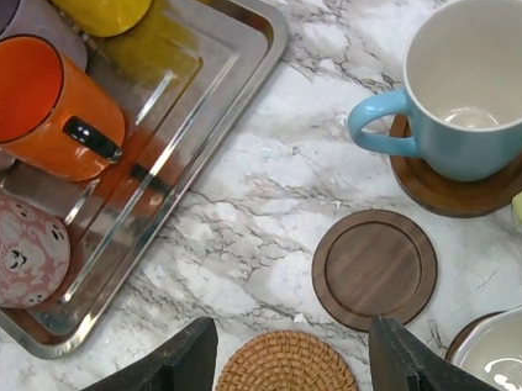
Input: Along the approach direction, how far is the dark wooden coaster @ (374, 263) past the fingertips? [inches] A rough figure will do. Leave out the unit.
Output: 6
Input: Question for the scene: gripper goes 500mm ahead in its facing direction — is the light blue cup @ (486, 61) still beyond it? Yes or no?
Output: no
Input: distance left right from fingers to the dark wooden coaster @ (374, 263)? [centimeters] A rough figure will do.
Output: 5 to the right
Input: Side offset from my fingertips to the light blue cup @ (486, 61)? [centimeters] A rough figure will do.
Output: 12 to the right
